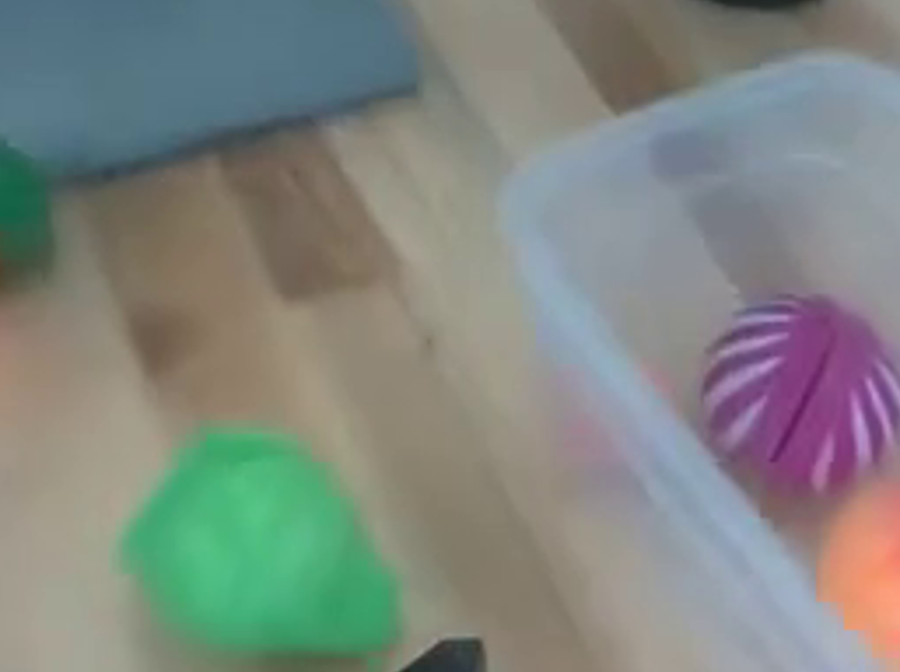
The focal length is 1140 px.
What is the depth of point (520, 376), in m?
0.33
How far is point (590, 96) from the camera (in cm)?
39.8
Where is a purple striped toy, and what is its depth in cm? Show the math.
Location: (807, 407)
Endpoints: (720, 342), (890, 447)
Size in the image = √((890 - 720)² + (447 - 342)²) = 200 px
Physical size ≈ 5.3 cm
Distance = focal length × physical size / size in the image = 1140 × 5.3 / 200 = 30.2 cm
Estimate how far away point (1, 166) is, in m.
0.30
